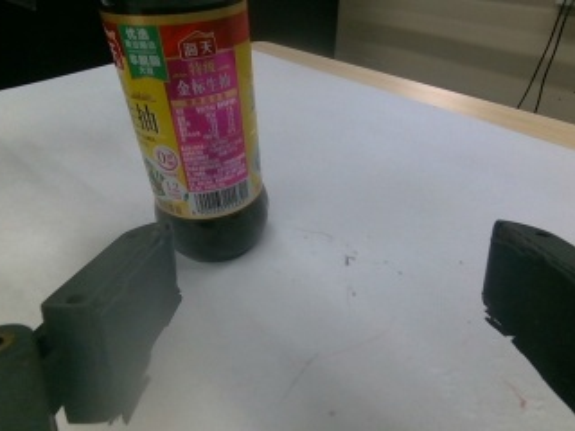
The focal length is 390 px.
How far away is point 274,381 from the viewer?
0.169m

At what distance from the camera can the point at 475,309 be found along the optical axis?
19.4 centimetres

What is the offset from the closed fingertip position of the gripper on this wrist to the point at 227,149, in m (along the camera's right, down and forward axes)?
(-0.039, -0.037, 0.072)

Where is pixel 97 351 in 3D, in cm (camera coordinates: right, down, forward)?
(-3.1, 2.2, 6.3)

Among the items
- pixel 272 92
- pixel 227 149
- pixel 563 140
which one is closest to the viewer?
pixel 227 149

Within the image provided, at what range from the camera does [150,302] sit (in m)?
0.078

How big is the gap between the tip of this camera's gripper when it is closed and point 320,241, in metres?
0.127

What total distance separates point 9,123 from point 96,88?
10.6cm

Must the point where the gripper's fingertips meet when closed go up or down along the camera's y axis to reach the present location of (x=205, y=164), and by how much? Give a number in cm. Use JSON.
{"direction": "up", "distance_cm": 3.0}

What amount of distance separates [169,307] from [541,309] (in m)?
0.076

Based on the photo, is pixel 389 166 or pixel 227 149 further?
pixel 389 166

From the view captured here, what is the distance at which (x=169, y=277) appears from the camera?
8.6 centimetres

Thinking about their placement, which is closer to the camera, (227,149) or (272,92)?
(227,149)

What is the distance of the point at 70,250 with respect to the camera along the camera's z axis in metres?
0.240

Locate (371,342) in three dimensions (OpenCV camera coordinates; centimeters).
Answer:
(3.9, 5.9, 18.2)

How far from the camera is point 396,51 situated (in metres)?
1.481

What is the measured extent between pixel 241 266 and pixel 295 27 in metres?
1.100

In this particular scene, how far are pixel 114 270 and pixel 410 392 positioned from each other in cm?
13.8

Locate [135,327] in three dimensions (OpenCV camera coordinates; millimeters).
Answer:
(-28, 21, 73)

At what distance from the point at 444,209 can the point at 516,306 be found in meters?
0.188

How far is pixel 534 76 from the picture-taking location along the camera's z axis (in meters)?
1.225

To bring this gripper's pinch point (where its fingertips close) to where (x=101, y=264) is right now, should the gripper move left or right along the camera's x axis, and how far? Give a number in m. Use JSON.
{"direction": "left", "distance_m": 0.047}

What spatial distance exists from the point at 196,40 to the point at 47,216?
186 mm

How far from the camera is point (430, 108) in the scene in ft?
1.279

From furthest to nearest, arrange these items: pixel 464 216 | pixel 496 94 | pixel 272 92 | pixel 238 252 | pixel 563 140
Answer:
pixel 496 94 > pixel 272 92 > pixel 563 140 > pixel 464 216 > pixel 238 252

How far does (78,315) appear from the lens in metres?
0.061

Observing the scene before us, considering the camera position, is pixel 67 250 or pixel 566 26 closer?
pixel 67 250
